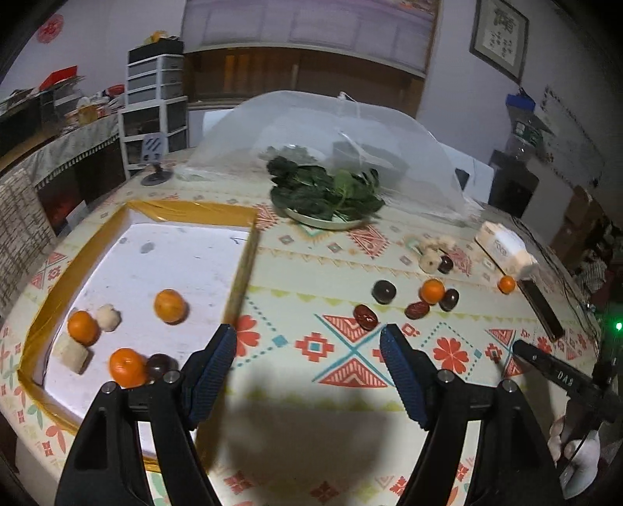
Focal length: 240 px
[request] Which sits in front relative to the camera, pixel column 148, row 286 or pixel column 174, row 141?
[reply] pixel column 148, row 286
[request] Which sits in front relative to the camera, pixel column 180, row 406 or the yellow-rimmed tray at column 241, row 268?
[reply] pixel column 180, row 406
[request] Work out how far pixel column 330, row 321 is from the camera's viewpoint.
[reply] 25.0 cm
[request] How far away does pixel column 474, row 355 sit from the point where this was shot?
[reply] 23.1 cm
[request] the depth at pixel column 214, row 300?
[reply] 24.1 cm
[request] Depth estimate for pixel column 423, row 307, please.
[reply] 25.8 cm
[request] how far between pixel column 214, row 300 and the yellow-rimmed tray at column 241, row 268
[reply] 4.7 cm
